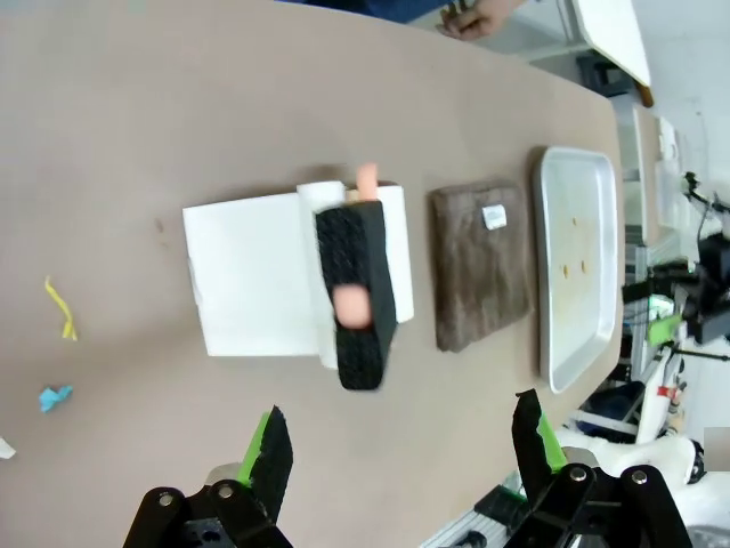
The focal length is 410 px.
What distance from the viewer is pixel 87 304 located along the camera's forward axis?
0.223 m

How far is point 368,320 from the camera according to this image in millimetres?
177

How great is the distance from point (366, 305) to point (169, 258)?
15.7 centimetres

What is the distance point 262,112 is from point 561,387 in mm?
557

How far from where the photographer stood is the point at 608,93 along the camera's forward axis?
2.567 meters

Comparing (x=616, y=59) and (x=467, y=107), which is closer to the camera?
(x=467, y=107)

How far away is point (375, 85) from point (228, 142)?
0.498 feet

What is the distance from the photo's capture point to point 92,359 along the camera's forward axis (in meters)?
0.227

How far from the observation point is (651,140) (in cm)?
150.6

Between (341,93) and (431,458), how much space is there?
0.391 metres

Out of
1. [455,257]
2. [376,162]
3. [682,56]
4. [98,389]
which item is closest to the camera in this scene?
[98,389]

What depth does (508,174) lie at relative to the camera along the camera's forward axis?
481mm

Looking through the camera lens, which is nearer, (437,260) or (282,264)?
(282,264)

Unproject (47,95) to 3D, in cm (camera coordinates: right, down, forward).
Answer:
(-20.3, -11.8, 18.9)

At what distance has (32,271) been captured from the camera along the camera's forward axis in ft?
0.651

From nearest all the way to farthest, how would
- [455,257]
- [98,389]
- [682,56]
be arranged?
[98,389], [455,257], [682,56]

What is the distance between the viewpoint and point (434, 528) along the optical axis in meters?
0.466

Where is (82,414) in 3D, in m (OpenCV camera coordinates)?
(-0.190, 0.091, 0.223)

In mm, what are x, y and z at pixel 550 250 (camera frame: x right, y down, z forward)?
(243, -39, 506)

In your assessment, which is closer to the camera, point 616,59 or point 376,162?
point 376,162

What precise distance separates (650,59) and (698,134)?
697 mm

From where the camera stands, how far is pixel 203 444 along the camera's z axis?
0.279 metres

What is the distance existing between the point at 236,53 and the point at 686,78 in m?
3.498
